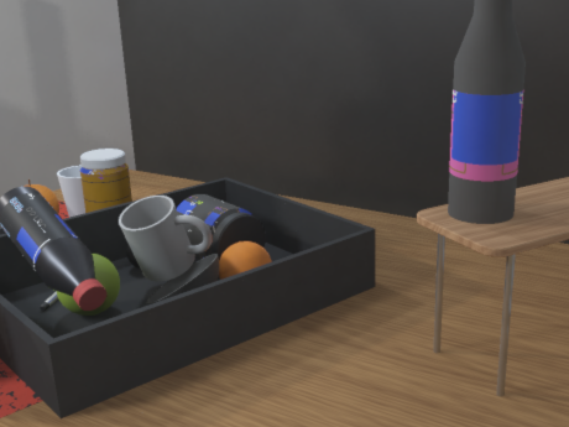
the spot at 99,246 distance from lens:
100.1 centimeters
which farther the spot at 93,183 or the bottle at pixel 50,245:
the spot at 93,183
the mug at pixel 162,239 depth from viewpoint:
86.9 centimeters
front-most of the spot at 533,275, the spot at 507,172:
the spot at 507,172
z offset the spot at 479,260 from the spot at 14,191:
12.9 centimeters
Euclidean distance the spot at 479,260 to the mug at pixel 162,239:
40.8 centimeters
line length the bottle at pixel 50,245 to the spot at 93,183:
26.7 centimeters
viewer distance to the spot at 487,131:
65.2 centimeters
